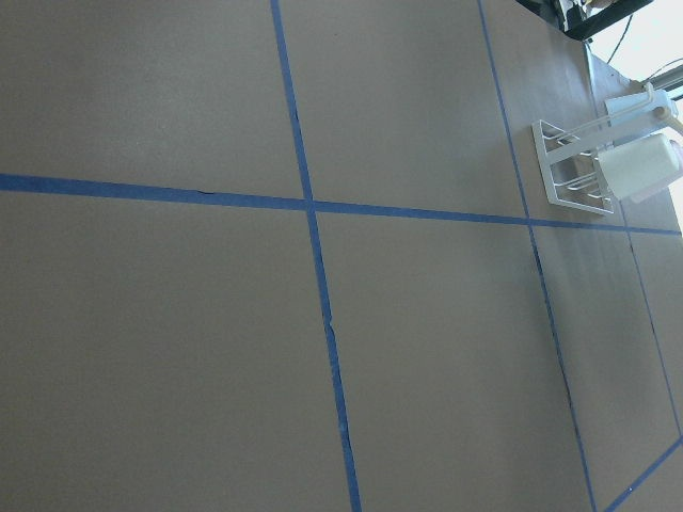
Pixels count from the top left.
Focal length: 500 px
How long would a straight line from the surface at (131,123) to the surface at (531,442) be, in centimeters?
52.7 centimeters
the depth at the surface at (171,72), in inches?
14.4 inches
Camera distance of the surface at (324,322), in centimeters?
40.7 centimeters
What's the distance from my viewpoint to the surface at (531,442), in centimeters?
57.1 centimeters
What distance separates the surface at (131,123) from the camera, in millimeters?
335 millimeters
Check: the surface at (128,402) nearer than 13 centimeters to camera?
No
